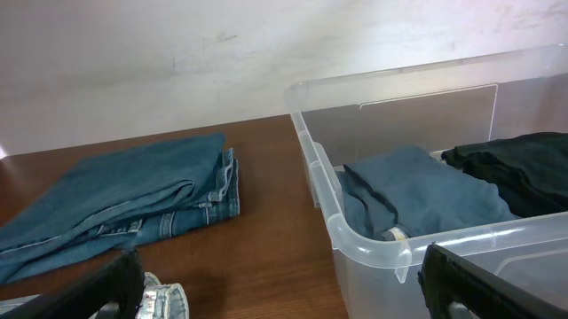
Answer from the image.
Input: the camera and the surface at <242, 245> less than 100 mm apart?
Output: no
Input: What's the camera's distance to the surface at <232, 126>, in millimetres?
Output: It's roughly 619 mm from the lens.
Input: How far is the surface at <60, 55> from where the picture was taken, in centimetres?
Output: Somewhere near 53.9 cm.
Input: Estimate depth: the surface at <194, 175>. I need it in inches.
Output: Somewhere near 13.7 in.
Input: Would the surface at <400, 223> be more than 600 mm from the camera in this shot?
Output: no
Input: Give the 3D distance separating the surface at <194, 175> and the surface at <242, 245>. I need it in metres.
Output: About 0.102 m.
